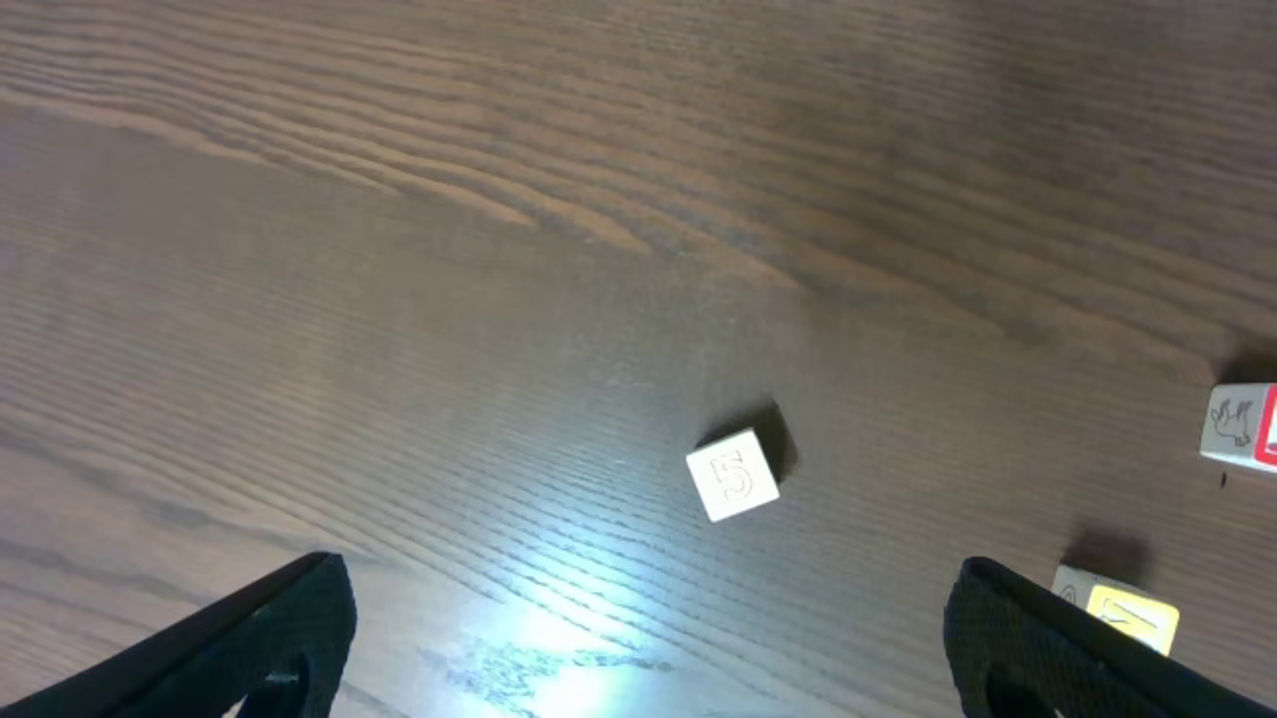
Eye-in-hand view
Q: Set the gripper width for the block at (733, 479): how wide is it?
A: 31 millimeters
